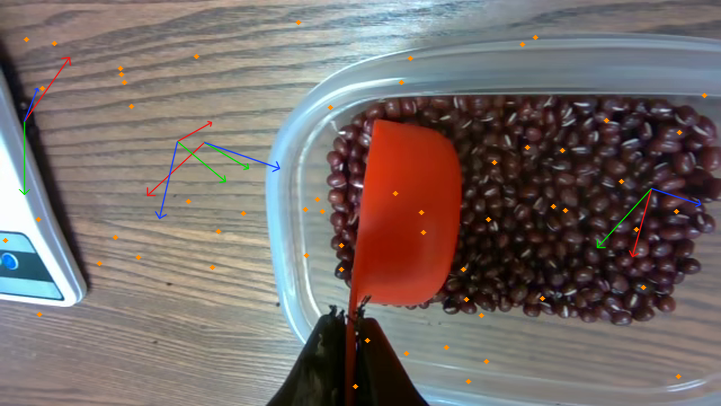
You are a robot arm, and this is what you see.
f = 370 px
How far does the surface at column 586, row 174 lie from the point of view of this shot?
about 14 cm
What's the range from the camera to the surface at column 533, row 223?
about 15 cm
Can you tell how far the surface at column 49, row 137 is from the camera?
about 22 cm
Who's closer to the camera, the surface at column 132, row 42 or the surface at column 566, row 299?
the surface at column 566, row 299
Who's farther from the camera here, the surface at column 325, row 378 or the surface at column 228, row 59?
the surface at column 228, row 59
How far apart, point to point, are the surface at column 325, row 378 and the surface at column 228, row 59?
about 16 cm
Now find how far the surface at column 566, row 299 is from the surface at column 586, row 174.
about 5 cm
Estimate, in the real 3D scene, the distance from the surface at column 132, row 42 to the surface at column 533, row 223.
about 21 cm
